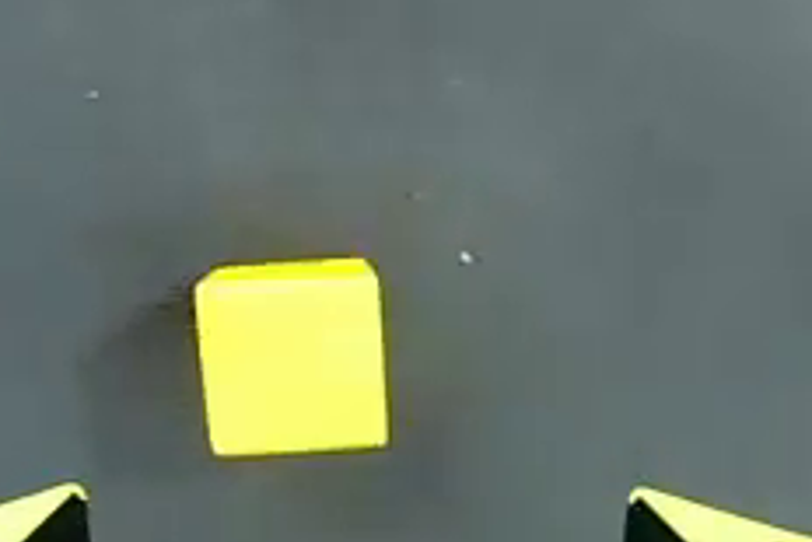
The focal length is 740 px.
### Width across the yellow cube @ (x=288, y=330), please. Give it in centimeters. A rough figure will do. Number only.
3

### How far off is the yellow cube @ (x=288, y=330) from whoever took this picture, in centimeters? A rough figure will do. Number only.
12

